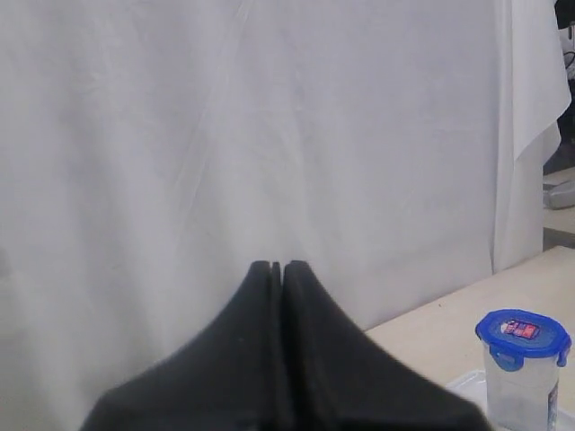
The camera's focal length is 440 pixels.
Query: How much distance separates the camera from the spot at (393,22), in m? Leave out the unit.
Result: 0.746
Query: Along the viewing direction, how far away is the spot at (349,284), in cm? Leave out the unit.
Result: 81.2
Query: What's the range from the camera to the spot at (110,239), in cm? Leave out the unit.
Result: 60.8
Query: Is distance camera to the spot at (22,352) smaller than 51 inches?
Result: Yes
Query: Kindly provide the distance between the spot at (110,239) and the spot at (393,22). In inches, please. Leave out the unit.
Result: 22.1
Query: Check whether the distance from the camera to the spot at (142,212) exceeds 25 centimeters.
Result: Yes
